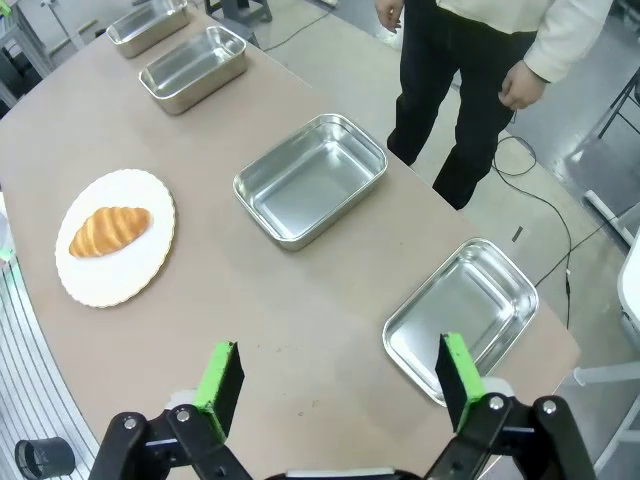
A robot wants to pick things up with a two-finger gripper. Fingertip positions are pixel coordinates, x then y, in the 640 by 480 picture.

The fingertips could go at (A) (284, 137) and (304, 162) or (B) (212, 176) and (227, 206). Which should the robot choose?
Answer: A

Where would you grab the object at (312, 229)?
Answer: [[310, 222], [317, 251]]

